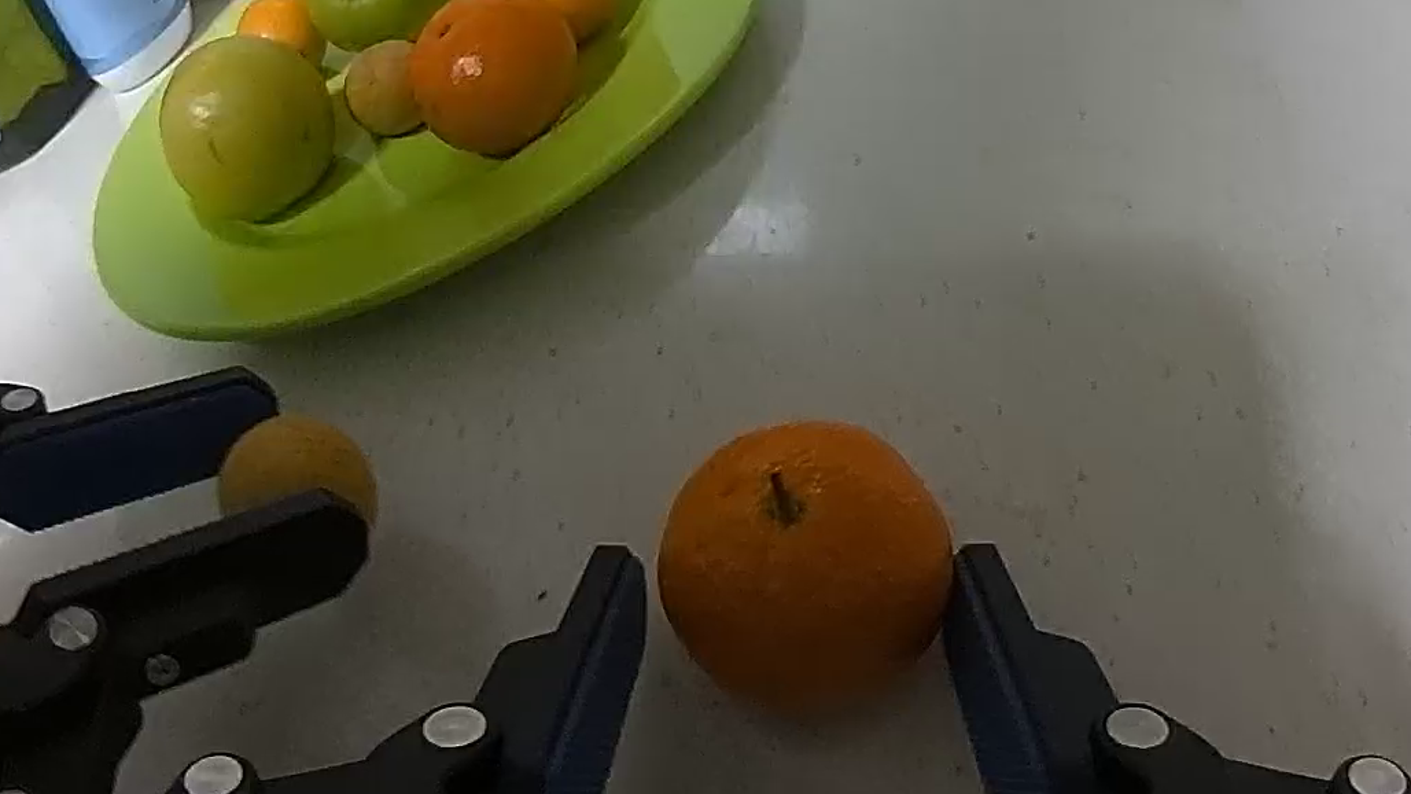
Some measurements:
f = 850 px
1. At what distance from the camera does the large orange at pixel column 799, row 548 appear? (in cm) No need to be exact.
10 centimeters or so.
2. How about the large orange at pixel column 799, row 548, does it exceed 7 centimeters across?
No.
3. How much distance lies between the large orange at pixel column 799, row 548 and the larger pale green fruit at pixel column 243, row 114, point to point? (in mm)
Approximately 172 millimeters.
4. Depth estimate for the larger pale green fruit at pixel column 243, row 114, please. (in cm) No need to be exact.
About 17 centimeters from the camera.
